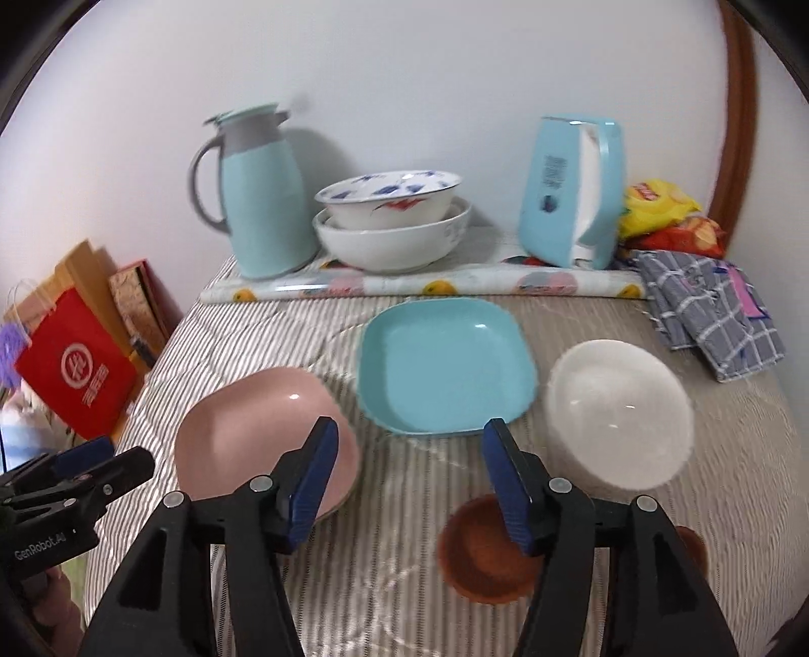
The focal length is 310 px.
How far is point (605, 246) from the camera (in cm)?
32.9
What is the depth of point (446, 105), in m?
0.35
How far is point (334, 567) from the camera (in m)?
0.17
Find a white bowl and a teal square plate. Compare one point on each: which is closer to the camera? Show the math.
White bowl: at (616, 414), depth ≈ 21.9 cm
Teal square plate: at (445, 364), depth ≈ 27.3 cm
Comparison: 21.9 < 27.3
Closer to the camera: white bowl
